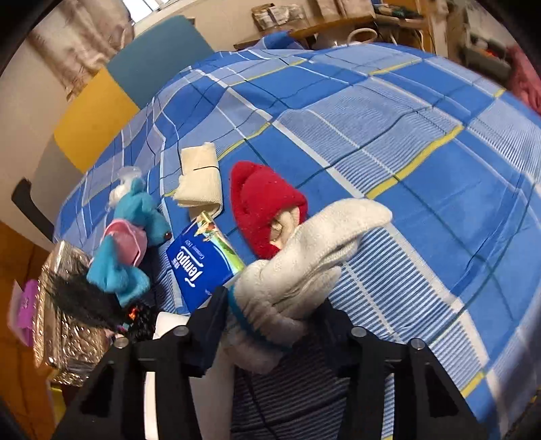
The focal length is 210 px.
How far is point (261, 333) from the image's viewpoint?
9.5 centimetres

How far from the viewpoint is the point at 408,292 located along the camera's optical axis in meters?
0.10

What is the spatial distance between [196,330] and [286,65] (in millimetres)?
435

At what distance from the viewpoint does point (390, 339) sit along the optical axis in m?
0.10

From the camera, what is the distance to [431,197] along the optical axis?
120mm

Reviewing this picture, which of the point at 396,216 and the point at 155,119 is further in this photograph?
the point at 155,119

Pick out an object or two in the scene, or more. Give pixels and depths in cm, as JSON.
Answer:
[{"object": "white knitted glove", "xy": [304, 261], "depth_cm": 9.0}, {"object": "blue Tempo tissue pack", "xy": [203, 267], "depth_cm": 14.4}, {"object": "cream cloth", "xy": [200, 179], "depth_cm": 20.1}, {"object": "blue checked bedspread", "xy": [389, 135], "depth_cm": 15.8}, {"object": "red hat toy", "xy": [264, 206], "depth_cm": 13.9}]

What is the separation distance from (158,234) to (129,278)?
81mm

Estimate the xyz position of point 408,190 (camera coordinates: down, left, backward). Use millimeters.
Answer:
(-36, -108, -131)

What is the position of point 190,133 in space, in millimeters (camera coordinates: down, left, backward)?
(-185, 141, -323)

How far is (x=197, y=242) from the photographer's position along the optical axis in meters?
0.16

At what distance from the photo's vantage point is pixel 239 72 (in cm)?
31.4

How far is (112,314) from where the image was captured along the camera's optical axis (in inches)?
5.44

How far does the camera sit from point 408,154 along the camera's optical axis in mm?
143

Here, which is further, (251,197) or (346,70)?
(346,70)

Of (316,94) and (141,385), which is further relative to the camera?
(316,94)

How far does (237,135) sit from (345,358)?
0.882 ft

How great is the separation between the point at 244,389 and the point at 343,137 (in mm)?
230
